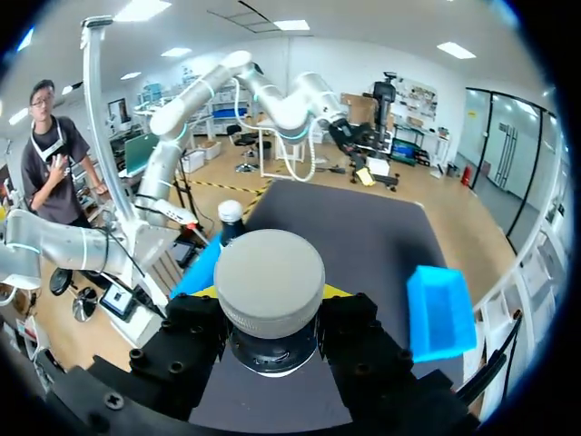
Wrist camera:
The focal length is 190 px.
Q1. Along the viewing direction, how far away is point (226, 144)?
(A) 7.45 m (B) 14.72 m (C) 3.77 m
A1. C

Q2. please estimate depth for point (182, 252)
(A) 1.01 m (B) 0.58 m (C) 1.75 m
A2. A

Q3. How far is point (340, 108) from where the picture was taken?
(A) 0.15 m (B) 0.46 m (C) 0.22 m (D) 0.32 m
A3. B

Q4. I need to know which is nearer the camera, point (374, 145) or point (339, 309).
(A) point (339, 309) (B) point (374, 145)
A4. A

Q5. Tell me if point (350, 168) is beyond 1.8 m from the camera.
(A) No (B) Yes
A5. B

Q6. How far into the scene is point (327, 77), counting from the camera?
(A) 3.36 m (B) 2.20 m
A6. A

